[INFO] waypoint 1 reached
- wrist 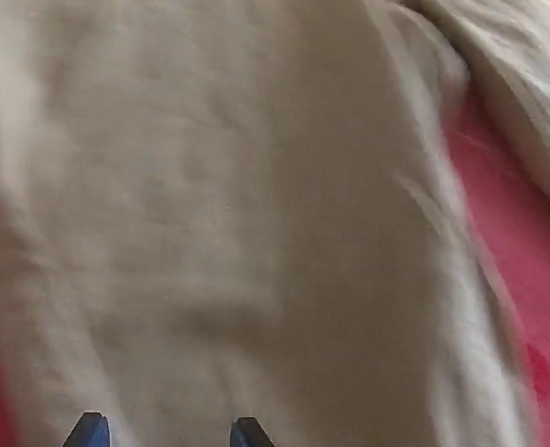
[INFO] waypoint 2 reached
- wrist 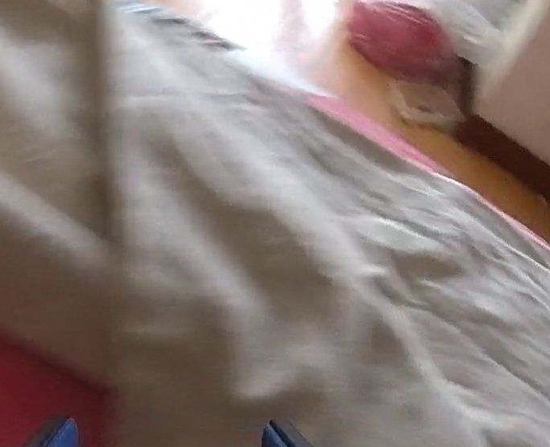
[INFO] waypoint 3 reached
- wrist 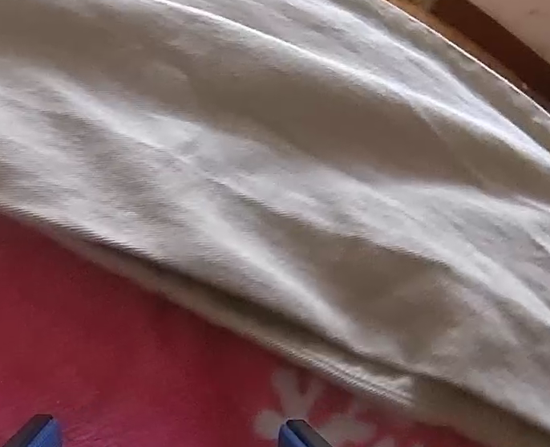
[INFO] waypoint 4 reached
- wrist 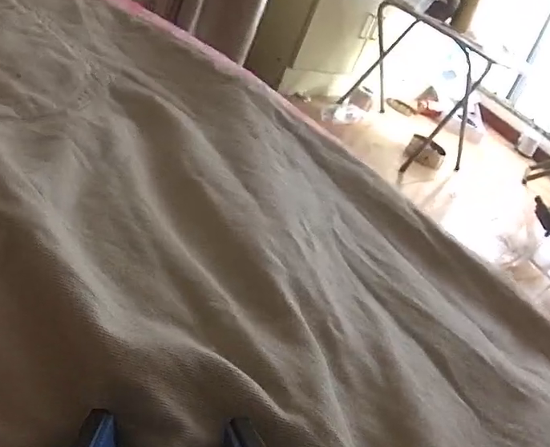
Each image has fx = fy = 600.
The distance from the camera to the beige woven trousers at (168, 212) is 8.9 inches.
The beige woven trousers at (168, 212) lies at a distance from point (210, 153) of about 2.3 inches.
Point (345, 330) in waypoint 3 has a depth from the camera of 7.9 inches.
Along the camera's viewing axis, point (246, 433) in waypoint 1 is 5.1 inches out.
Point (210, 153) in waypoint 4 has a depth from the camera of 10.9 inches.
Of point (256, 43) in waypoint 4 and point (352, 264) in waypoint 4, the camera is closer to point (352, 264) in waypoint 4.
